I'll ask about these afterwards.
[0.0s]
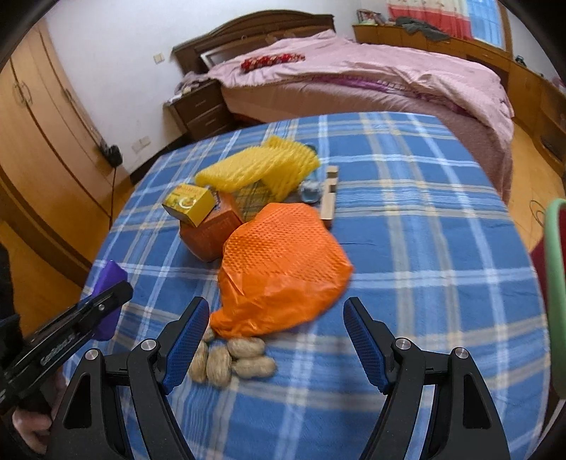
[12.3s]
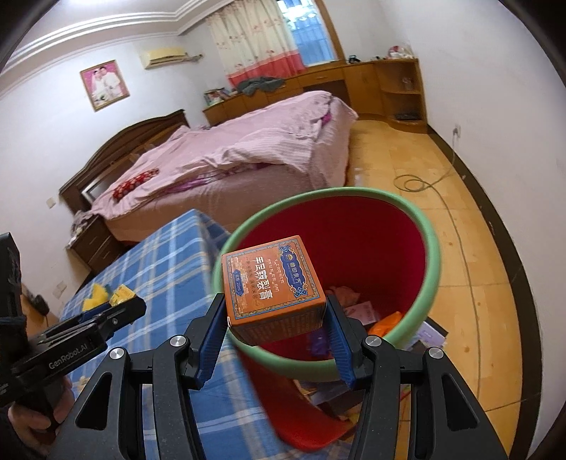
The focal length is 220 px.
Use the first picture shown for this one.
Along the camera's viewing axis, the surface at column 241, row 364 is 12.5 centimetres out.
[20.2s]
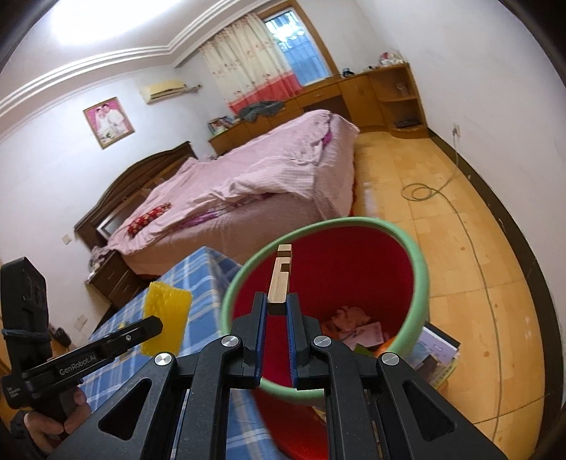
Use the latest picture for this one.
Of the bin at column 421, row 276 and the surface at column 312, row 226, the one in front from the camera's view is the bin at column 421, row 276.
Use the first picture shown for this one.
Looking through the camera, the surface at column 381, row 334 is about 7.8 centimetres away.
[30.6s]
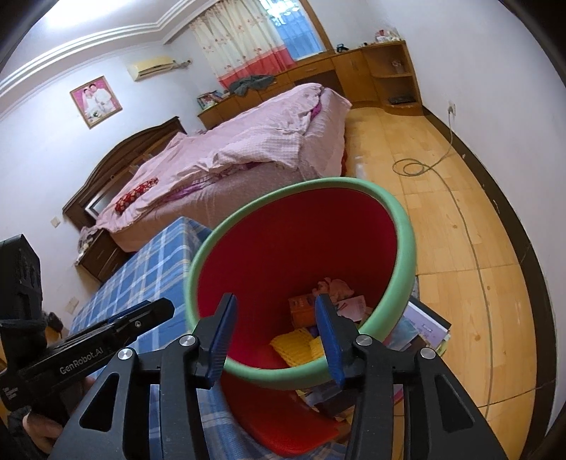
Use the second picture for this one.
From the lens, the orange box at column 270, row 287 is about 10.5 centimetres away.
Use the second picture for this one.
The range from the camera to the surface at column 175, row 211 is 105.5 centimetres.
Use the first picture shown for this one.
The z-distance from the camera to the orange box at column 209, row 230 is 16.8 centimetres.
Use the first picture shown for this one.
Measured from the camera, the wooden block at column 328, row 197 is 18.8 centimetres away.
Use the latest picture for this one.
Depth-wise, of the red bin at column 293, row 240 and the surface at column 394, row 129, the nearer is the red bin at column 293, row 240.
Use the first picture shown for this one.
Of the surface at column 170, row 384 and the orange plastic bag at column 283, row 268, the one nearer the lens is the surface at column 170, row 384.
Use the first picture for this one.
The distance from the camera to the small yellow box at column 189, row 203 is 15.2 centimetres.
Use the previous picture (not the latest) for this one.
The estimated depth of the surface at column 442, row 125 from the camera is 117.0 centimetres.
